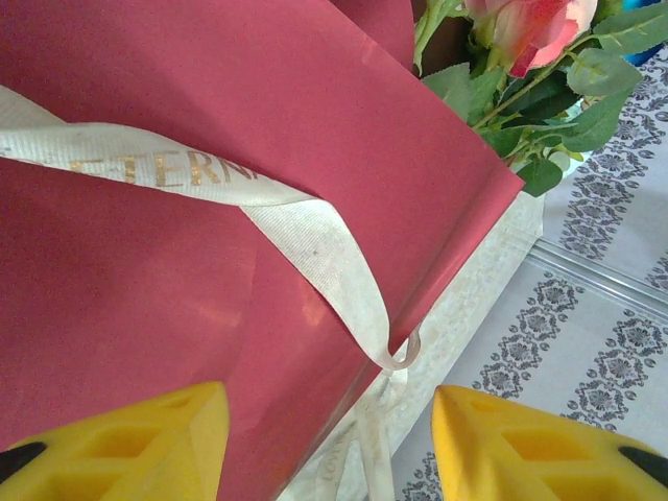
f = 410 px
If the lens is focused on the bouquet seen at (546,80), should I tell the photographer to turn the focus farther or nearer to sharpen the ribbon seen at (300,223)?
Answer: nearer
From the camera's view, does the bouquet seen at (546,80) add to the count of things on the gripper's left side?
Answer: no
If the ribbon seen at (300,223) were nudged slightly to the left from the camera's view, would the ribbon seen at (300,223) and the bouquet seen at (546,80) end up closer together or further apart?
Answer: further apart
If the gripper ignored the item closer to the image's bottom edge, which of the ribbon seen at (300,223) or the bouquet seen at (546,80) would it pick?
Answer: the bouquet
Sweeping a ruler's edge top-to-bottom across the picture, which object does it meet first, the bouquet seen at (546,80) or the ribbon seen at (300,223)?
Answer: the bouquet
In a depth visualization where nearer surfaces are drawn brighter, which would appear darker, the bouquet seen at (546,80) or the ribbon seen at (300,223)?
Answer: the bouquet
